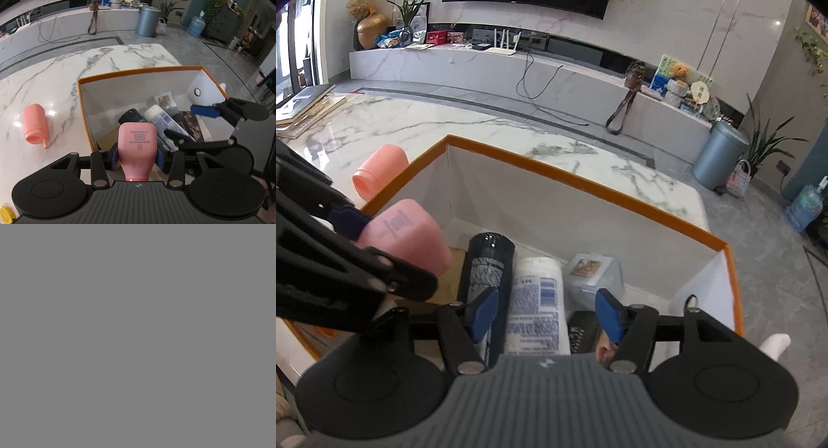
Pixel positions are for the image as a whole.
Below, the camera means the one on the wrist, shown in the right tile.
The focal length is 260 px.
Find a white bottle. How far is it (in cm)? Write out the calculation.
Location: (537, 303)
Opposite edges: (509, 305), (564, 305)
Size in pixels = 564 - 509 = 55 px
Physical size ~ 4.3 cm
Distance = focal length * physical size / size in pixels = 260 * 4.3 / 55 = 20.3 cm
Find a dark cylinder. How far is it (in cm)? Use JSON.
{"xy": [487, 276], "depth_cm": 19.8}
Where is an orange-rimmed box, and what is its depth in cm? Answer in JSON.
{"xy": [587, 186], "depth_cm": 21.7}
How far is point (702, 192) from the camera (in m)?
1.328
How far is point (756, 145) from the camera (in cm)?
131.1
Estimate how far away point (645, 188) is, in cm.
44.2
